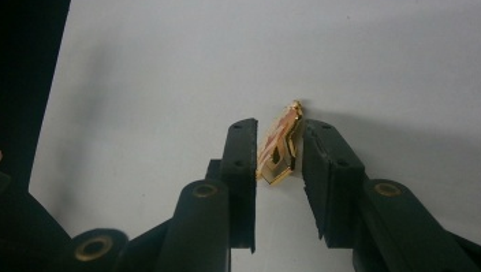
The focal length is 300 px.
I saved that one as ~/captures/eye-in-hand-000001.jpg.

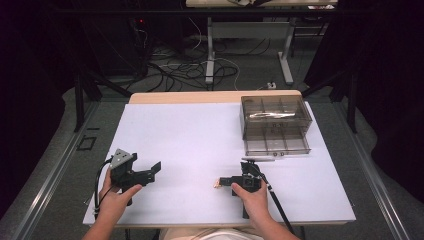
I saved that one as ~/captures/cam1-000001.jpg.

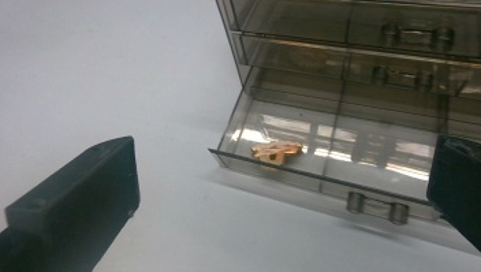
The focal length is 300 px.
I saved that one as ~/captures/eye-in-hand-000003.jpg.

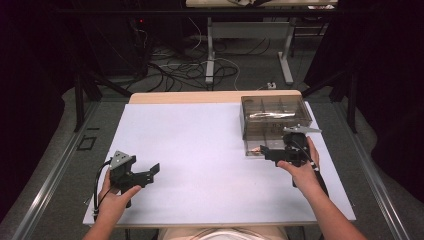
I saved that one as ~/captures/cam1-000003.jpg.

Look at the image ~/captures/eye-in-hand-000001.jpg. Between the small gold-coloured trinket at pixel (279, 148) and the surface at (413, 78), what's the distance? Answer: Roughly 51 millimeters.
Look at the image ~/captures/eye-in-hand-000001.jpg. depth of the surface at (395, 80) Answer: Roughly 100 millimeters.
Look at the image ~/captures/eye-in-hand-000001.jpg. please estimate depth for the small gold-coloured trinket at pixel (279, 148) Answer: Roughly 103 millimeters.
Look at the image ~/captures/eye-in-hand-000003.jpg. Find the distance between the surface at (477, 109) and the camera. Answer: Roughly 207 millimeters.
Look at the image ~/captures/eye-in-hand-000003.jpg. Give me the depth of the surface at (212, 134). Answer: Roughly 251 millimeters.
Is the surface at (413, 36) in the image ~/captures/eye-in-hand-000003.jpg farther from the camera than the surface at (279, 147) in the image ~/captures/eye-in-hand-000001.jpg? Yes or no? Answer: Yes.
